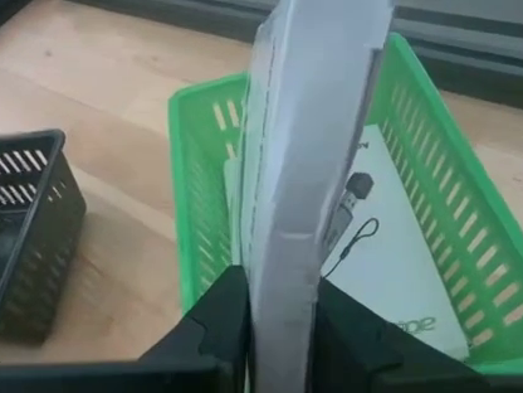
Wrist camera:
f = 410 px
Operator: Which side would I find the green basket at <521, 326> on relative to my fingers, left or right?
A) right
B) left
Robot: A) right
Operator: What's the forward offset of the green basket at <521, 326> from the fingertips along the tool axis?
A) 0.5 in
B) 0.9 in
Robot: A) 0.5 in
